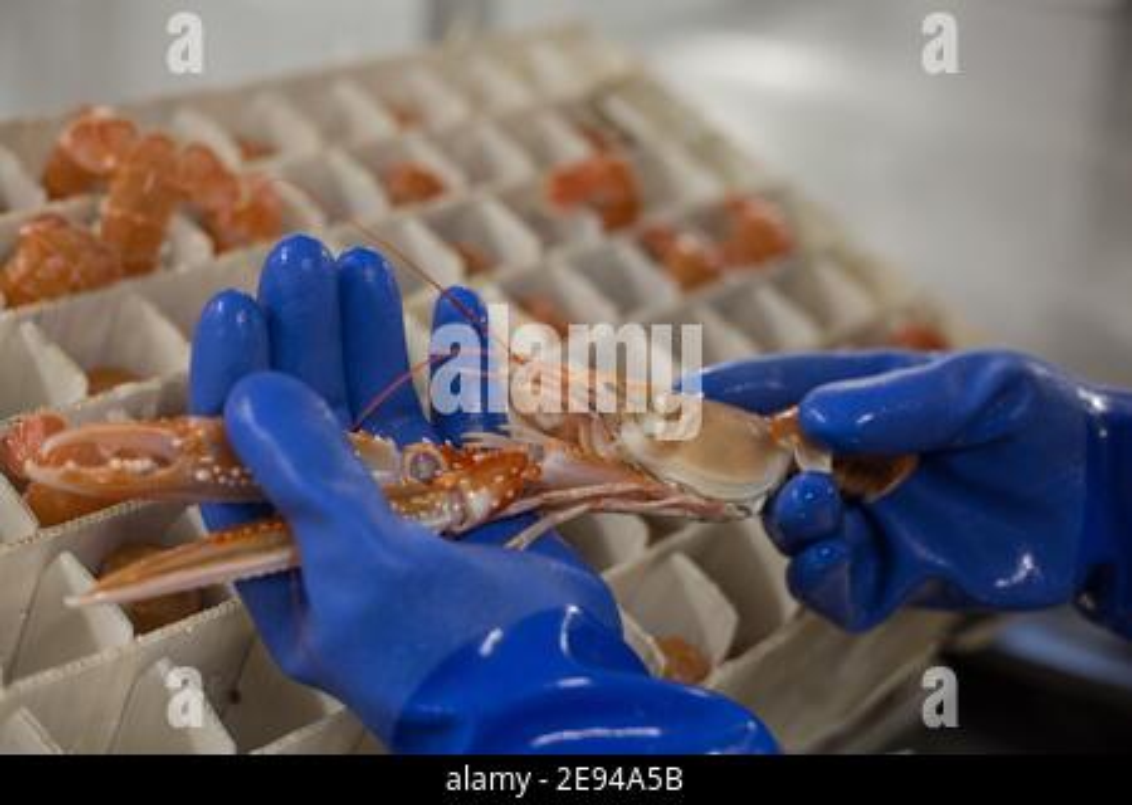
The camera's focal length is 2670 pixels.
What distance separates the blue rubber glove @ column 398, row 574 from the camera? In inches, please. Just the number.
32.6

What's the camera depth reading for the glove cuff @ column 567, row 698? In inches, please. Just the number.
32.7

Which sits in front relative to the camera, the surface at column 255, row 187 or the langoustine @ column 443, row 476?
langoustine @ column 443, row 476

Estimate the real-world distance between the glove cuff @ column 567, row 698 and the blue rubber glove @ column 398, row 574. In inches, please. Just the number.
2.6

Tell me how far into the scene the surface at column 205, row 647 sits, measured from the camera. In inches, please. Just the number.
37.1

